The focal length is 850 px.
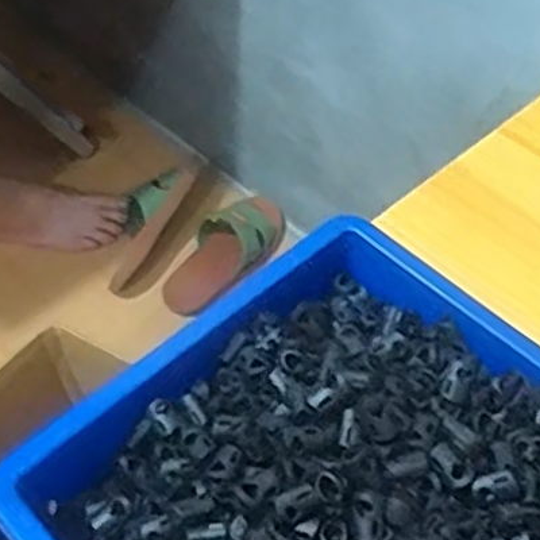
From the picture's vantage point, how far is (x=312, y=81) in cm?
103.4

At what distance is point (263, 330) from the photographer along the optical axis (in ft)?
1.440

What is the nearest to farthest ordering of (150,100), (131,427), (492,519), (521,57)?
1. (492,519)
2. (131,427)
3. (521,57)
4. (150,100)

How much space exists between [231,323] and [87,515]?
117 mm

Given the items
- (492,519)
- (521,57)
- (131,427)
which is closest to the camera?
(492,519)

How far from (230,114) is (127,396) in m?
0.849

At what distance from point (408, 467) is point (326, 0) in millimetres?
674

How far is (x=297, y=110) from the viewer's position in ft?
3.584

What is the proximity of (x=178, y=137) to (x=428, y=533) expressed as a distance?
1010 mm

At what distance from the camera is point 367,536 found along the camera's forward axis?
350mm

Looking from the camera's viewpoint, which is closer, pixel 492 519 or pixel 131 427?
pixel 492 519

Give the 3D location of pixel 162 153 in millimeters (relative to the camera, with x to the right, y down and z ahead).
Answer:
(-170, -184, 1321)

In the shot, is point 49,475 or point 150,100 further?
point 150,100

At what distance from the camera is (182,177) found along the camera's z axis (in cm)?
114.9

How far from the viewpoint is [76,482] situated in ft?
1.304

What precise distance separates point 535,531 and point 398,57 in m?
0.639

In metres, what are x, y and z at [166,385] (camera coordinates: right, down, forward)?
(-0.052, 0.057, 0.419)

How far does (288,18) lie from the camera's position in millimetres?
977

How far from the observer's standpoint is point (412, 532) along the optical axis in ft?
1.150

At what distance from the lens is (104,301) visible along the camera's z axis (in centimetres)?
113.9

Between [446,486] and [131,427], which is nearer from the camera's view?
[446,486]

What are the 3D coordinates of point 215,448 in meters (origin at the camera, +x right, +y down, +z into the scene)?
(-0.025, 0.080, 0.381)

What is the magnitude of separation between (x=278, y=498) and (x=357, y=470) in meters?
0.037
